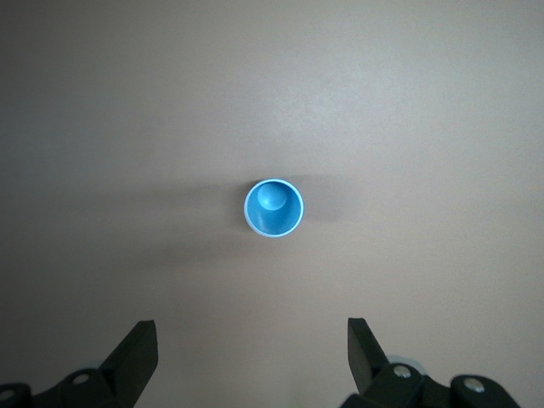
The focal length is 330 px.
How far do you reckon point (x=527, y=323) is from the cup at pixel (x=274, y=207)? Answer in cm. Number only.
50.7

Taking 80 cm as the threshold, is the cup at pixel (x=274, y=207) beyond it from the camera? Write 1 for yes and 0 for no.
0

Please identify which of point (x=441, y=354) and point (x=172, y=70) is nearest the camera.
point (x=172, y=70)

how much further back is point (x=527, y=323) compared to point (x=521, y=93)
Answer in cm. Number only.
8.0

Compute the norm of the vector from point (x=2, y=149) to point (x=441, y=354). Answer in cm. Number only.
82.8

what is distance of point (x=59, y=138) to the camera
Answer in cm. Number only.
51.5

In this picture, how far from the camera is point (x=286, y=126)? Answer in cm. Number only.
51.6

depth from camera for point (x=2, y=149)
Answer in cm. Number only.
51.7

